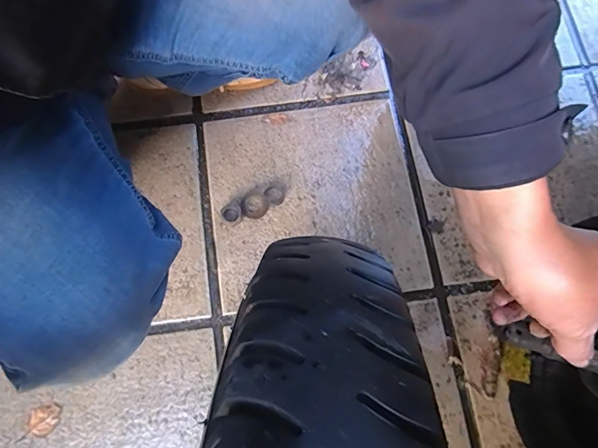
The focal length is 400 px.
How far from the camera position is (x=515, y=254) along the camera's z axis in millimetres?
262

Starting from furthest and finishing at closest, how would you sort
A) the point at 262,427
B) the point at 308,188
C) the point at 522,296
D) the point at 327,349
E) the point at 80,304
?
the point at 308,188 → the point at 522,296 → the point at 80,304 → the point at 327,349 → the point at 262,427

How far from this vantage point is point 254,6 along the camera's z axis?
30.1cm

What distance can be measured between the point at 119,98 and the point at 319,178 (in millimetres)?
359

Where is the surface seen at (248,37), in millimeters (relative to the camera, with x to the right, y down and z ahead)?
(-42, -153, 322)

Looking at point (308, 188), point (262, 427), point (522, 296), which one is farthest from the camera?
point (308, 188)

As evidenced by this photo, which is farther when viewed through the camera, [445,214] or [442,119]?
[445,214]

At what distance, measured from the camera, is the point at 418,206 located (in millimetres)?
649

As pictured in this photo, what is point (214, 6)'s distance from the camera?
1.020 feet

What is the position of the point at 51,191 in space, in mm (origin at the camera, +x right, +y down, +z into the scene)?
(-178, -23, 270)

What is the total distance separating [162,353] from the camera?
1.865ft

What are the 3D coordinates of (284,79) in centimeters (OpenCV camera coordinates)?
(-1.4, -13.1, 35.9)

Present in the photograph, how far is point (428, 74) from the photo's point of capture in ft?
0.79

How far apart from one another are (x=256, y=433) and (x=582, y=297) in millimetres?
220

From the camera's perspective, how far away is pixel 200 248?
60.5cm

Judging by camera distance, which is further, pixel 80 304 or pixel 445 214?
pixel 445 214

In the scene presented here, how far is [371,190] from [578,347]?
38.8 centimetres

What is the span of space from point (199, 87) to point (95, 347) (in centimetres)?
41.1

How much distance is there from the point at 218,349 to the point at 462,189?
0.42m

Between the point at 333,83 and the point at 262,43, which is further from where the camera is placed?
the point at 333,83

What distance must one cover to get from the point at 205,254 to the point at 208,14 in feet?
1.21

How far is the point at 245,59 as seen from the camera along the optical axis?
343 mm

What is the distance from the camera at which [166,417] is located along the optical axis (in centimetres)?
55.1
